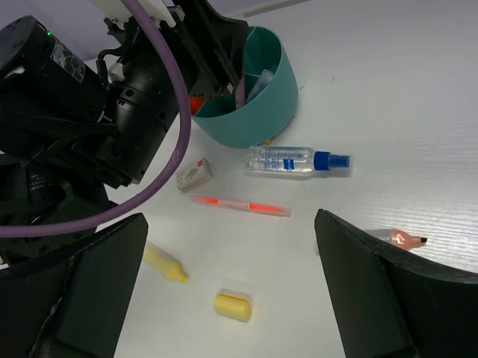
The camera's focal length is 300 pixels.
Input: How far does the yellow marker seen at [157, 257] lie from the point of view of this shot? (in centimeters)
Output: Around 40.0 centimeters.
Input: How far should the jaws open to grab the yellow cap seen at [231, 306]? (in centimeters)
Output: Around 2.4 centimeters.
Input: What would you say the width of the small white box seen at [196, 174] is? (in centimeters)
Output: Around 3.1 centimeters.
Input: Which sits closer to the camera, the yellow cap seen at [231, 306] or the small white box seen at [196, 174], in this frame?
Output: The yellow cap.
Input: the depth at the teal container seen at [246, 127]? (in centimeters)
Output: Around 35.7 centimeters.
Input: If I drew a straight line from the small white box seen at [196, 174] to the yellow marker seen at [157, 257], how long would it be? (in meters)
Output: Around 0.126 meters.
